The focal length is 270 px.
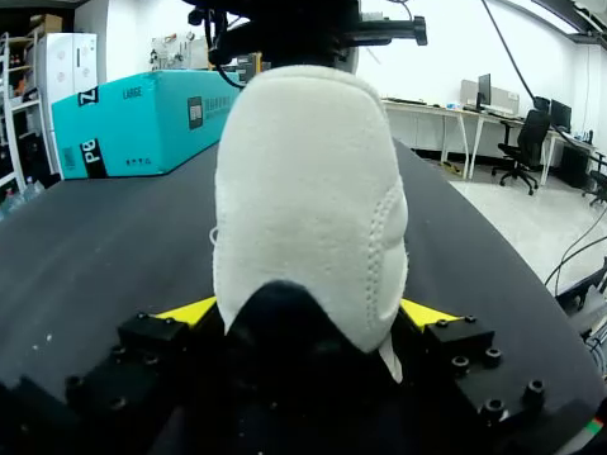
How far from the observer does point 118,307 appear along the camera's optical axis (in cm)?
13.8

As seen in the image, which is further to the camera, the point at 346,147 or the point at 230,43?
the point at 230,43

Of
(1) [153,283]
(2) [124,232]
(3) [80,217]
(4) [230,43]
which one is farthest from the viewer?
(3) [80,217]

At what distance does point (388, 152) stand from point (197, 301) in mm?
137

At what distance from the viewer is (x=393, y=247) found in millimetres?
76

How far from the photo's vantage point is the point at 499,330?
0.12 m

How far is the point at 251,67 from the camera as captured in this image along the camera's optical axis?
2429 mm

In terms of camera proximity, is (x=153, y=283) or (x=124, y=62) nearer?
(x=153, y=283)

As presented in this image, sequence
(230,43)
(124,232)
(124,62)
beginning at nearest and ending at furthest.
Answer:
(230,43)
(124,232)
(124,62)

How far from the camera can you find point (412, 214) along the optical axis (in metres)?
0.25

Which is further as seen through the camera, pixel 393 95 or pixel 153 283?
pixel 393 95

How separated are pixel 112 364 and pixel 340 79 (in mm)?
104

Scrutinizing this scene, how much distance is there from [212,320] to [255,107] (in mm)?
71

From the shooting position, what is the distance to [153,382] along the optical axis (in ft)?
0.17

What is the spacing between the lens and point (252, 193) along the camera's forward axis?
71 mm

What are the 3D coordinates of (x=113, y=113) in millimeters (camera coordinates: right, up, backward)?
(-292, 167, -303)

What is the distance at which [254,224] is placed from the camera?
0.233 feet

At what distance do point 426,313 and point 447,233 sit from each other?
0.509 ft

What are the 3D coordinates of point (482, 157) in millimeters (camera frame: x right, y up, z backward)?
(2380, 881, -2886)

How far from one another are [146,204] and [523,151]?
3190 mm

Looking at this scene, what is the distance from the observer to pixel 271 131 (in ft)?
0.22

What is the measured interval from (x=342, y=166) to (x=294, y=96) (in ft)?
0.08

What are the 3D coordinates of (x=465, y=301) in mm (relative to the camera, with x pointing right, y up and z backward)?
(104, -49, -146)
